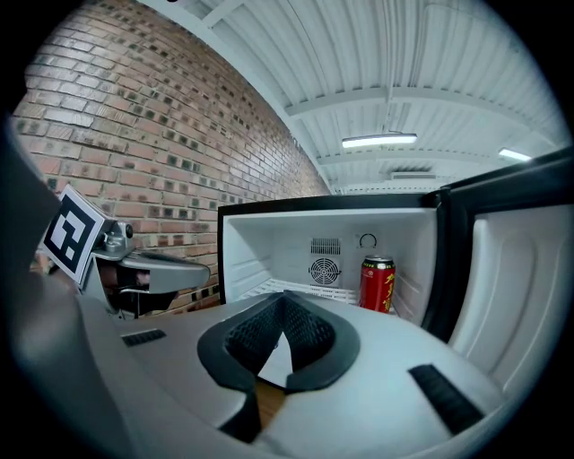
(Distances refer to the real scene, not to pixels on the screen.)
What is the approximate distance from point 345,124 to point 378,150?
1.116 m

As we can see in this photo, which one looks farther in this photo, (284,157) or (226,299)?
(284,157)

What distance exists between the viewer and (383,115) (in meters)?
1.364

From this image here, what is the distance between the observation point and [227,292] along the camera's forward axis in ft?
0.914

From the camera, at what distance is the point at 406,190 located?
10.184 feet

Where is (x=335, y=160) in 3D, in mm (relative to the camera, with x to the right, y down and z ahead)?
(1088, -1456, 2731)

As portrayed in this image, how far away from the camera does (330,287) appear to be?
1.218 feet

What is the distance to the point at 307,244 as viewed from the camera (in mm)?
412

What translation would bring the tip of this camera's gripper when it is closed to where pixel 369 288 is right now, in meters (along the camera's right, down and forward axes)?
(0.158, 0.059, 0.104)

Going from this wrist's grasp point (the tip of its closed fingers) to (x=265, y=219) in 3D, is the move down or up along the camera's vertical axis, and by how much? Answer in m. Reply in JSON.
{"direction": "up", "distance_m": 0.067}

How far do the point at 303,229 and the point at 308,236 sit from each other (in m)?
0.024

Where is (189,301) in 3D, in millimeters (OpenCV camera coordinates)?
(-490, 380, 546)

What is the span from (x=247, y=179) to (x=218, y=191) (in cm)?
27.4

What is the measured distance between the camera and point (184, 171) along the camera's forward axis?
0.526m

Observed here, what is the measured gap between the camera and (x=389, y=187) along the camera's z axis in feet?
10.833

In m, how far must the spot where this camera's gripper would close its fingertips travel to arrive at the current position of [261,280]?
0.312

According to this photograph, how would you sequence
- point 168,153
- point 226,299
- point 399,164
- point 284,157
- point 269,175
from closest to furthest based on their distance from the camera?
point 226,299 → point 168,153 → point 269,175 → point 284,157 → point 399,164

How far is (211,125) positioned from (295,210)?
32.25 inches

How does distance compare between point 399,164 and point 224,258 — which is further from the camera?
point 399,164

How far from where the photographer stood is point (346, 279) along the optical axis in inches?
13.93

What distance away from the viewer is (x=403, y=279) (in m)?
0.199

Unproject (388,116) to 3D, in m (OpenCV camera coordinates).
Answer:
(1.333, -1.434, 1.220)

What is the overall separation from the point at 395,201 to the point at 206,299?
880 millimetres

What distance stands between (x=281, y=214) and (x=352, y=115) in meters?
2.270

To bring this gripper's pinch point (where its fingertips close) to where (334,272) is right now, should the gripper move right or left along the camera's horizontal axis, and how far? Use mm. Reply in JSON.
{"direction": "right", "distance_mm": 146}

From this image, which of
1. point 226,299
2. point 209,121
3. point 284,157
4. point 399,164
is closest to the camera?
point 226,299

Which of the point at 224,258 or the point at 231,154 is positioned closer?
the point at 224,258
